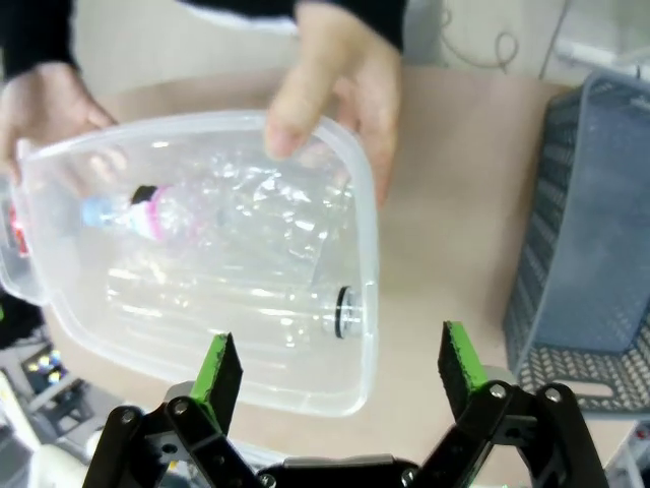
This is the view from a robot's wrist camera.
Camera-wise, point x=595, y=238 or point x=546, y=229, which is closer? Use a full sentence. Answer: Between point x=546, y=229 and point x=595, y=238, the nearer to the camera turns out to be point x=546, y=229.
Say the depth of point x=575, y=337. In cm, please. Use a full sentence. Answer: Looking through the camera, point x=575, y=337 is about 37.1 centimeters away.
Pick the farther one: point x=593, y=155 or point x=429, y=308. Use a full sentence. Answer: Looking at point x=593, y=155 and point x=429, y=308, the one further back is point x=429, y=308.
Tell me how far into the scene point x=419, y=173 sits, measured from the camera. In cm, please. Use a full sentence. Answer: Point x=419, y=173 lies at roughly 37.0 centimeters from the camera.
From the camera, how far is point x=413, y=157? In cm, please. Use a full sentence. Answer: From the viewpoint of this photo, point x=413, y=157 is 36.6 centimeters away.
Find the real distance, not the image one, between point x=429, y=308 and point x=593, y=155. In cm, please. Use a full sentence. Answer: Point x=593, y=155 lies at a distance from point x=429, y=308 of about 25.9 centimeters.
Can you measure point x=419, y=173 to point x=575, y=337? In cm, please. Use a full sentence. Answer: The estimated distance from point x=575, y=337 to point x=419, y=173 is 28.0 centimeters.
